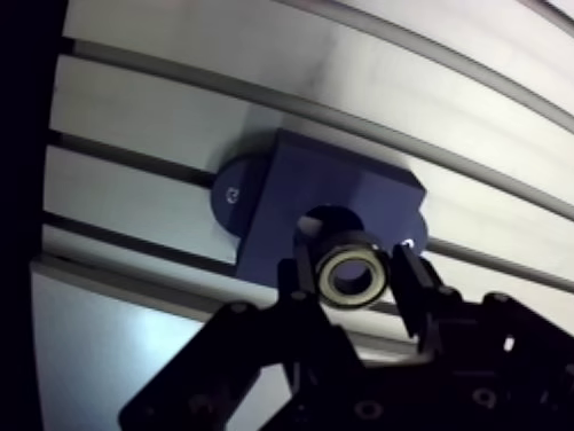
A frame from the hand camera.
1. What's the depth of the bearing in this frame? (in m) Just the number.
0.184
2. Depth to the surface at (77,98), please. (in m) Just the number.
0.199
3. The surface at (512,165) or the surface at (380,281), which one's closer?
surface at (380,281)
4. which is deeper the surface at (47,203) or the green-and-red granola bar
not visible
